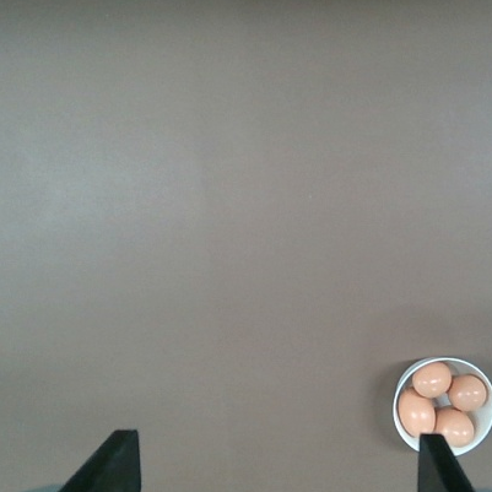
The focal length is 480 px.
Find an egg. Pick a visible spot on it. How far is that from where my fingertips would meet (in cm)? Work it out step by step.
Where the fingertips would meet: at (283, 443), depth ≈ 16.4 cm
Egg: at (432, 378), depth ≈ 53.5 cm
Ahead = object depth − fingertip depth = 53.5 − 16.4 = 37.1 cm
Right of the fingertips ≈ 14.4 cm
Down from the fingertips ≈ 6.2 cm
Total distance = √(ahead² + right² + down²) = √(37.1² + 14.4² + 6.2²) = 40.3 cm
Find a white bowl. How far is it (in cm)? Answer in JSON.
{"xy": [481, 416], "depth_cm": 54.6}
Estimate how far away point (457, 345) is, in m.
0.58
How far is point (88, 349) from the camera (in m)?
0.57
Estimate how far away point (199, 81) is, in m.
0.55
